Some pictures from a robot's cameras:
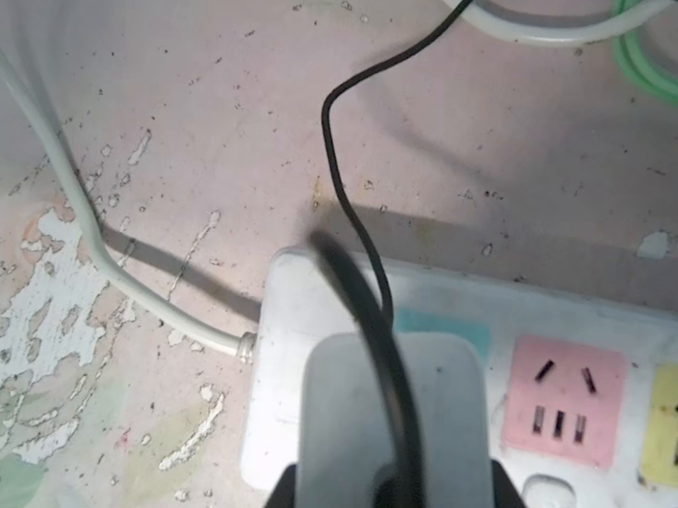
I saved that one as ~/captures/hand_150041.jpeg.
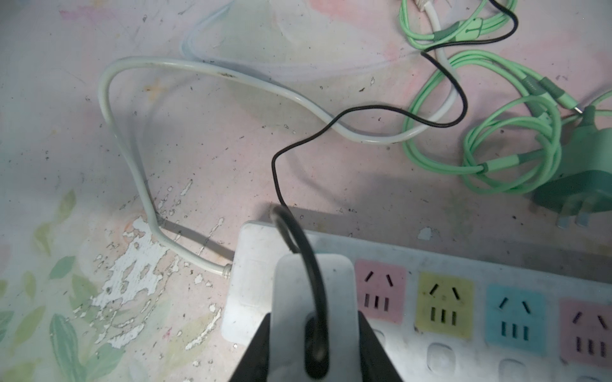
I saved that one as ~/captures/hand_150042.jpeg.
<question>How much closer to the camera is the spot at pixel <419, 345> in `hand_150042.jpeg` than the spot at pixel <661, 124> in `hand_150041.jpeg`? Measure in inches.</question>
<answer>1.8 inches</answer>
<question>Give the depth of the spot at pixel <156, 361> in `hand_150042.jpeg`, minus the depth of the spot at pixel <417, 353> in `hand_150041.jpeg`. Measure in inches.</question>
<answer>3.7 inches</answer>
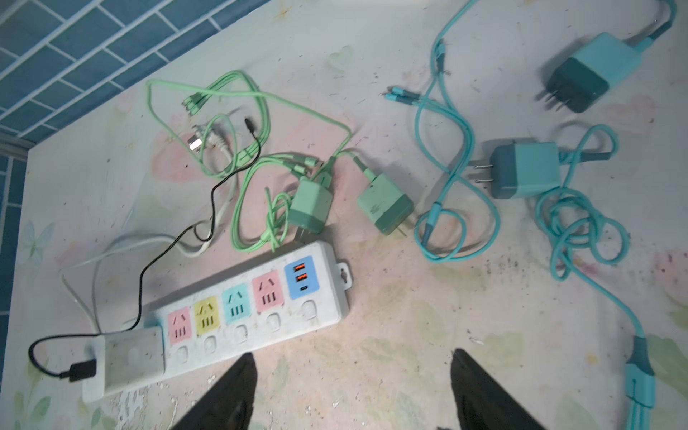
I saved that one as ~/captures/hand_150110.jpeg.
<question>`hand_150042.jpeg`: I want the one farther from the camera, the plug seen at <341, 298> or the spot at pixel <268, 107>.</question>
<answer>the spot at pixel <268, 107></answer>
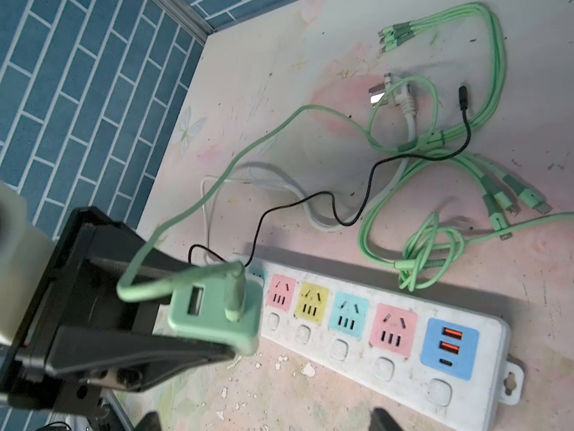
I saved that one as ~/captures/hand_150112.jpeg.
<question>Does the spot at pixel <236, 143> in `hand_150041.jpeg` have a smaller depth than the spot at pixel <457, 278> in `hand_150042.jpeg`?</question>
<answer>no</answer>
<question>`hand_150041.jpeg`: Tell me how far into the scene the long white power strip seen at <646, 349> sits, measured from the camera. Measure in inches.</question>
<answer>about 5.6 inches</answer>
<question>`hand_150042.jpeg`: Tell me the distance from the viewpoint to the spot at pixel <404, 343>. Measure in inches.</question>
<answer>about 4.6 inches</answer>
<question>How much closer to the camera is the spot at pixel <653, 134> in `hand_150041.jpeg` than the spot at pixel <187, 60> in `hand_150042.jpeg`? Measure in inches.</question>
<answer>2.3 inches</answer>
